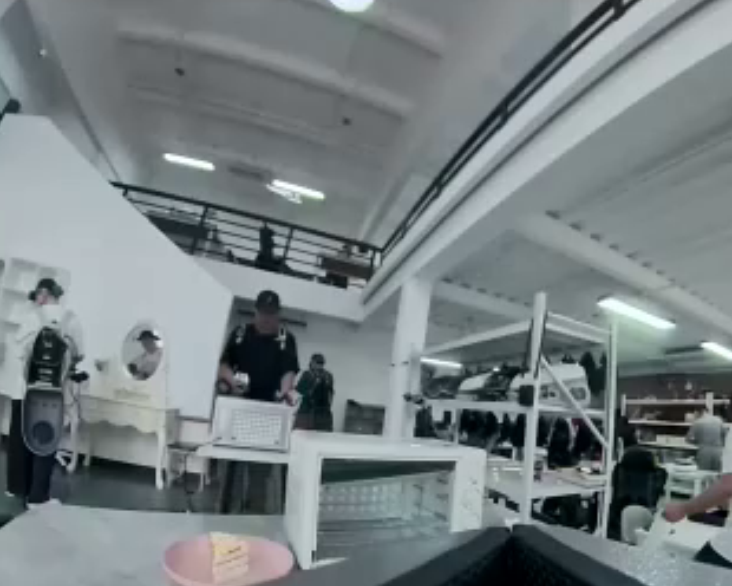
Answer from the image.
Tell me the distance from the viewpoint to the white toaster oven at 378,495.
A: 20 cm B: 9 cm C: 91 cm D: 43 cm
C
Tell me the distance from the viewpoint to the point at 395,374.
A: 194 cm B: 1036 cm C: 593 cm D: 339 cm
D
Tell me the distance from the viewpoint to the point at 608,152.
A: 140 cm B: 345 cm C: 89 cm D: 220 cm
A
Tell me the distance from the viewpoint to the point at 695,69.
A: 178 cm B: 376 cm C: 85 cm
C
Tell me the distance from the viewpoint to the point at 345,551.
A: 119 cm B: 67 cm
B
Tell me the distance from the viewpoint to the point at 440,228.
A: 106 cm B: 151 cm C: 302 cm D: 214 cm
C
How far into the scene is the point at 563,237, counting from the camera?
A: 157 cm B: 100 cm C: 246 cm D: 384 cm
C
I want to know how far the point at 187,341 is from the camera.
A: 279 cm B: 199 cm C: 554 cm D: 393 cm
D
